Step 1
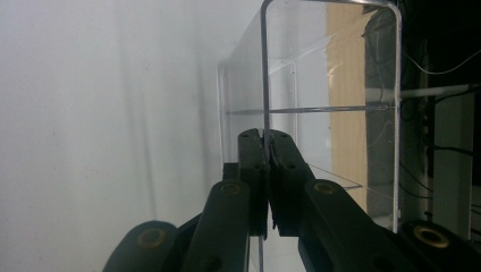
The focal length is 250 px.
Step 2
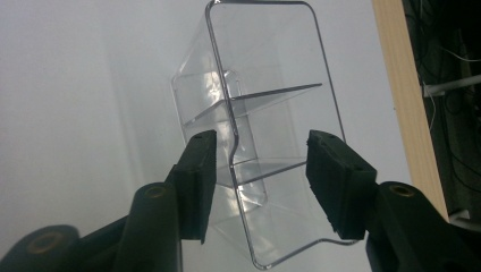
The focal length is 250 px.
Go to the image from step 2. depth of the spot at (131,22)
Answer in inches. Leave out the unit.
7.5

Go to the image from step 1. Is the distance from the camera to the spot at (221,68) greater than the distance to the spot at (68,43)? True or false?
true

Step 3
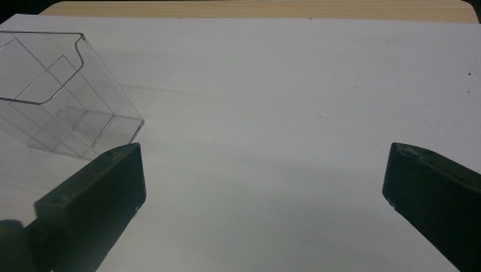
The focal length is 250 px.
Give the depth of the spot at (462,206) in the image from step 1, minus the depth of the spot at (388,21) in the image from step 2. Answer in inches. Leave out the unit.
32.0

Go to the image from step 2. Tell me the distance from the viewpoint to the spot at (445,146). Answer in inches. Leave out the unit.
55.8

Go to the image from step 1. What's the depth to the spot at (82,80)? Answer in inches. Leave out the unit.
5.8

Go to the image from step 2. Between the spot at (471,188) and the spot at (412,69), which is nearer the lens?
spot at (412,69)

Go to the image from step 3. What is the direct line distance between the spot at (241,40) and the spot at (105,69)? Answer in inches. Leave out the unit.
7.0

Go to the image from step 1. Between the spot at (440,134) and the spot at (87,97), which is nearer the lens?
spot at (87,97)

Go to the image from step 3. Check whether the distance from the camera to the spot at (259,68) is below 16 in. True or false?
true

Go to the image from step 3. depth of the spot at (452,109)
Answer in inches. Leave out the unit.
8.3

